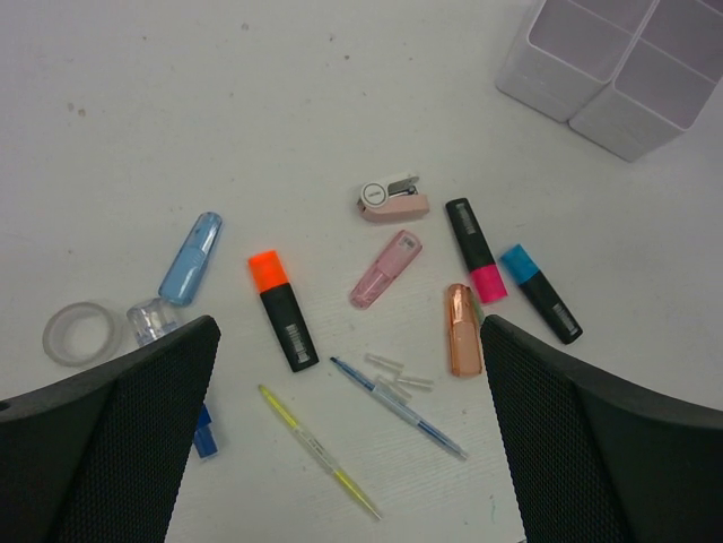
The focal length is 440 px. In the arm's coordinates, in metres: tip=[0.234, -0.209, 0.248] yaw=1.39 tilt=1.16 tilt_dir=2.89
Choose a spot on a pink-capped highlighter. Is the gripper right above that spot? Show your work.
Pink-capped highlighter: pixel (404, 246)
Going straight down, the gripper lands at: (308, 390)
Gap right in the image: about 0.082 m
Gap up in the image: about 0.129 m
Image right, in the arm's axes = (cos(yaw), sin(yaw)) = (cos(1.39), sin(1.39)) = (0.180, 0.984)
Image up, in the arm's axes = (-sin(yaw), cos(yaw)) = (-0.984, 0.180)
Move = gap right * image right + gap up * image up = 0.082 * (0.180, 0.984) + 0.129 * (-0.984, 0.180) = (-0.112, 0.104) m
Goal = tip + move = (0.234, -0.209) + (-0.112, 0.104) = (0.122, -0.105) m
Length of the move = sqrt((-0.112)^2 + 0.104^2) = 0.153 m
Lined up (within 0.02 m)? 0.153 >= 0.02, so no
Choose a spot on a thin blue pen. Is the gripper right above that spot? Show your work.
Thin blue pen: pixel (380, 393)
Going straight down, the gripper lands at: (308, 390)
Gap right in the image: about 0.061 m
Gap up in the image: about -0.001 m
Image right, in the arm's axes = (cos(yaw), sin(yaw)) = (cos(1.39), sin(1.39)) = (0.180, 0.984)
Image up, in the arm's axes = (-sin(yaw), cos(yaw)) = (-0.984, 0.180)
Move = gap right * image right + gap up * image up = 0.061 * (0.180, 0.984) + (-0.001) * (-0.984, 0.180) = (0.012, 0.060) m
Goal = tip + move = (0.234, -0.209) + (0.012, 0.060) = (0.246, -0.149) m
Length of the move = sqrt(0.012^2 + 0.060^2) = 0.061 m
Lined up (within 0.02 m)? 0.061 >= 0.02, so no
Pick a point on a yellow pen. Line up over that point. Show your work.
Yellow pen: pixel (307, 440)
Going straight down, the gripper lands at: (308, 390)
Gap right in the image: about 0.001 m
Gap up in the image: about -0.039 m
Image right, in the arm's axes = (cos(yaw), sin(yaw)) = (cos(1.39), sin(1.39)) = (0.180, 0.984)
Image up, in the arm's axes = (-sin(yaw), cos(yaw)) = (-0.984, 0.180)
Move = gap right * image right + gap up * image up = 0.001 * (0.180, 0.984) + (-0.039) * (-0.984, 0.180) = (0.039, -0.006) m
Goal = tip + move = (0.234, -0.209) + (0.039, -0.006) = (0.273, -0.215) m
Length of the move = sqrt(0.039^2 + (-0.006)^2) = 0.039 m
Already lined up (within 0.02 m)? 0.039 >= 0.02, so no
